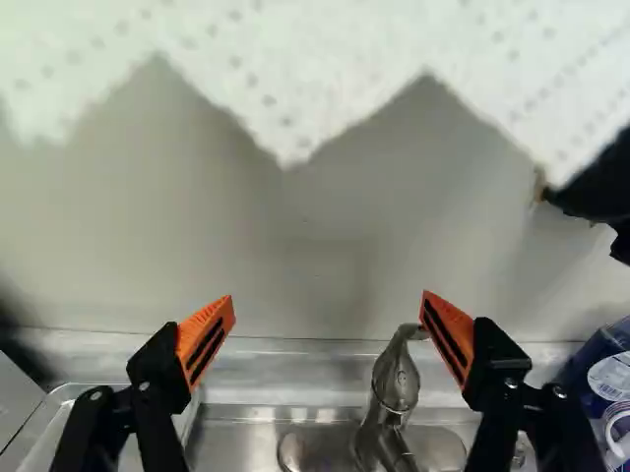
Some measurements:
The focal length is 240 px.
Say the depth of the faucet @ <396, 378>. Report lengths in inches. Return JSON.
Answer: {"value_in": 8.9}
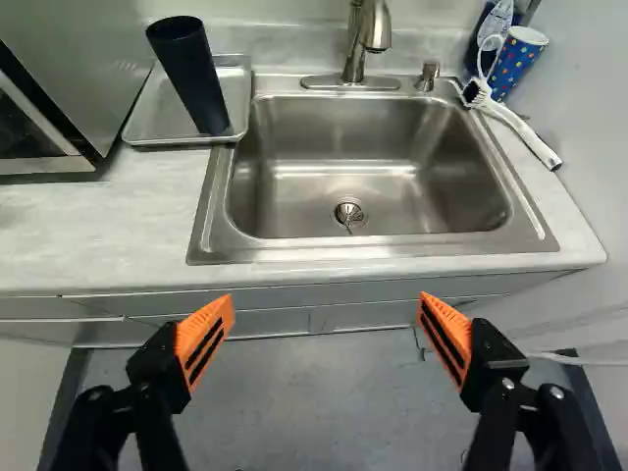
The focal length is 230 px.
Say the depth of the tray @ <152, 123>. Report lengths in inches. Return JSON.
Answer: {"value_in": 19.6}
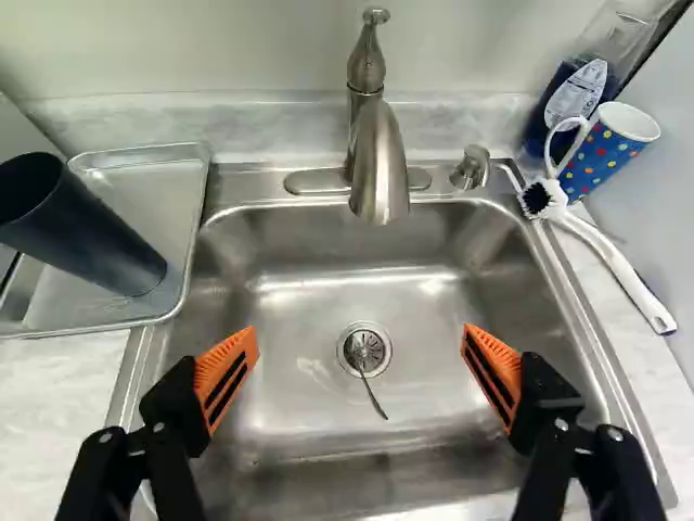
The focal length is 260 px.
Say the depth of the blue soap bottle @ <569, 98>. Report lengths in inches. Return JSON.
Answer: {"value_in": 15.4}
